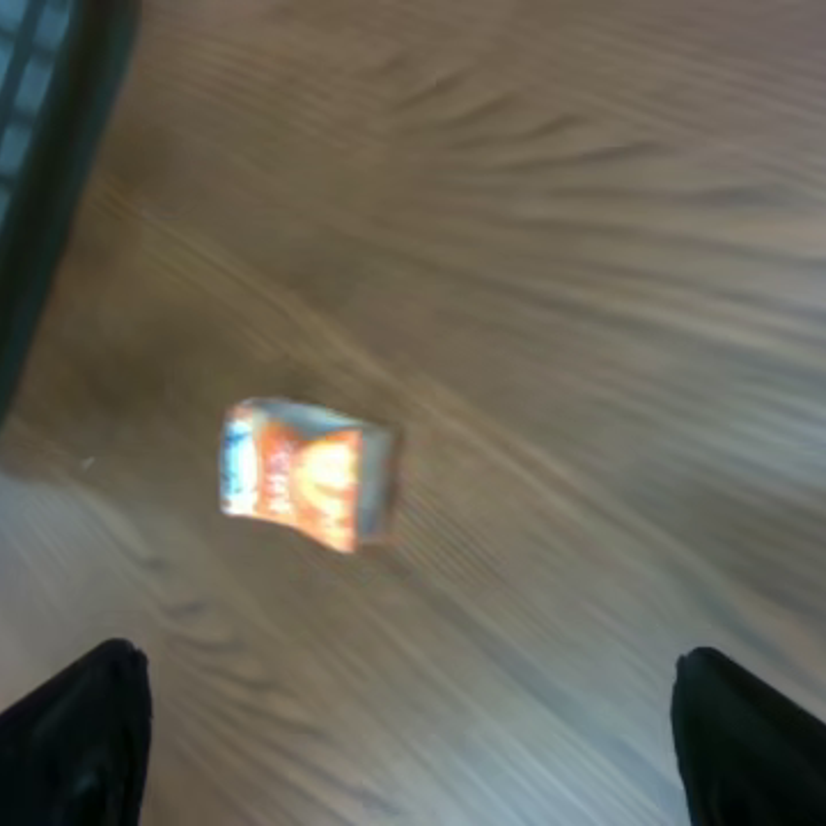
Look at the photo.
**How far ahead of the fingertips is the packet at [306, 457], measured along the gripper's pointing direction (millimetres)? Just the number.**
199

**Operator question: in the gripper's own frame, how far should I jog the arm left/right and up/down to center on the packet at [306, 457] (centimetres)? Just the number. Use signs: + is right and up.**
(-5.2, -7.4)

